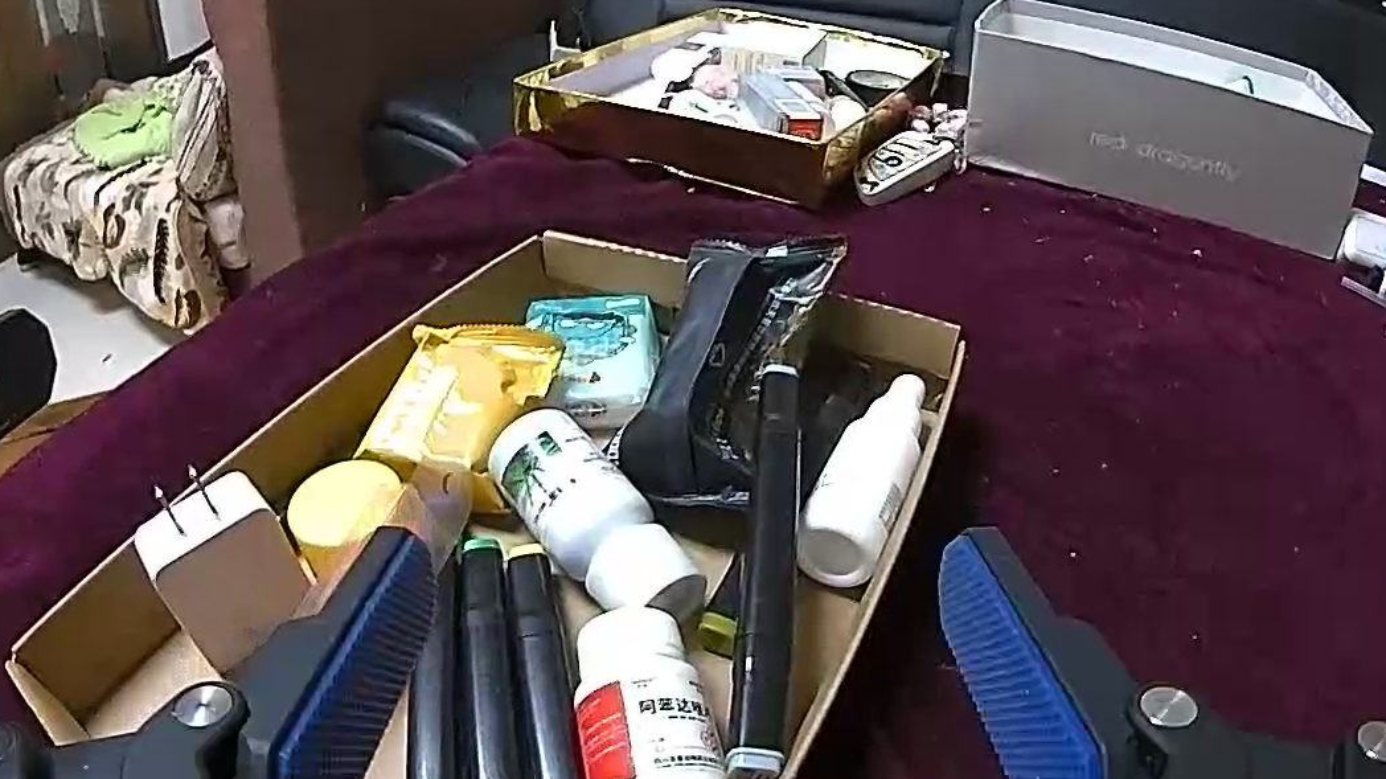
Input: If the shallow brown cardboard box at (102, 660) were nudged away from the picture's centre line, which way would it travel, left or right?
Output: left
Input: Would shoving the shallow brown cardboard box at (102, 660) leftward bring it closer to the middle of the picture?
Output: no
